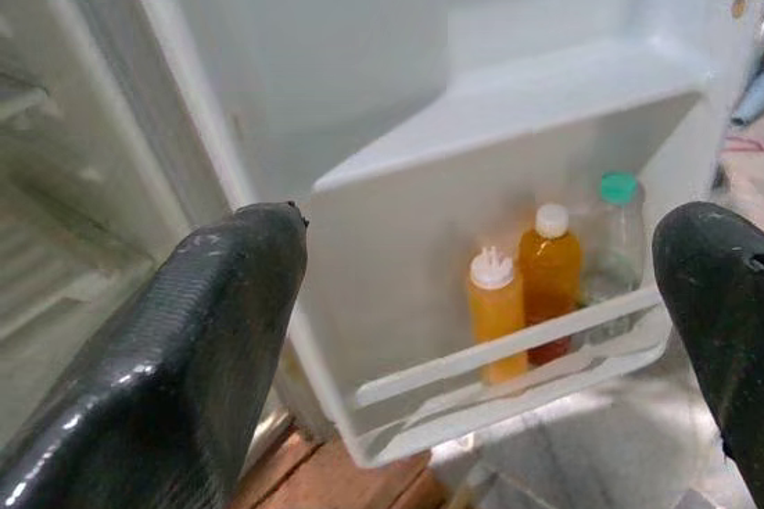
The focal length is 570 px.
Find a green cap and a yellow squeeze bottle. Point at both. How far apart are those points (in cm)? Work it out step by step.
Green cap: at (617, 185), depth ≈ 50.7 cm
Yellow squeeze bottle: at (494, 285), depth ≈ 50.0 cm
Offset in the image plane ≈ 14.2 cm
Depth offset = 50.7 - 50.0 = 0.7 cm
Straight-line distance = √(offset in the image plane² + depth offset²) = √(14.2² + 0.7²) = 14.2 cm
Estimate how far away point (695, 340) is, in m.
0.090
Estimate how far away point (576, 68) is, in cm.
41.8
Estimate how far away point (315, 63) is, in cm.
36.8
